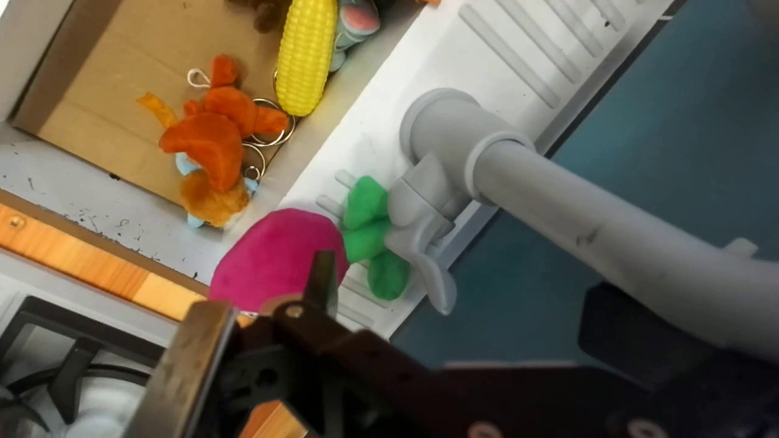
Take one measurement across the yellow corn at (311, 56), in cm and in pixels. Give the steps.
True size ≈ 3.2 cm
Opposite edges: (279, 50), (330, 60)
Size in the image = √((330 − 279)² + (60 − 50)²) = 52 px
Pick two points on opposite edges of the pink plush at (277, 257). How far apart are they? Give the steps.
True size ≈ 7.0 cm
Opposite edges: (212, 279), (342, 236)
Size in the image = √((342 − 212)² + (279 − 236)²) = 137 px
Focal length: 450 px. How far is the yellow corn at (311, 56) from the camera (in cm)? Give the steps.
Distance = focal length × true size ÷ size in the image = 450 × 3.2 ÷ 52 = 27.7 cm
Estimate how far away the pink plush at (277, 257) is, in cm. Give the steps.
Distance = focal length × true size ÷ size in the image = 450 × 7.0 ÷ 137 = 23.0 cm
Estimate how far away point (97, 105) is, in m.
0.284
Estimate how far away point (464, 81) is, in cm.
24.8
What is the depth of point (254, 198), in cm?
31.3
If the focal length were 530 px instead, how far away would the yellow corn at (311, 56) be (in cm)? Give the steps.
Distance = focal length × true size ÷ size in the image = 530 × 3.2 ÷ 52 = 32.6 cm
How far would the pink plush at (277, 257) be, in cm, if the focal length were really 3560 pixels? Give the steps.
Distance = focal length × true size ÷ size in the image = 3560 × 7.0 ÷ 137 = 181.9 cm
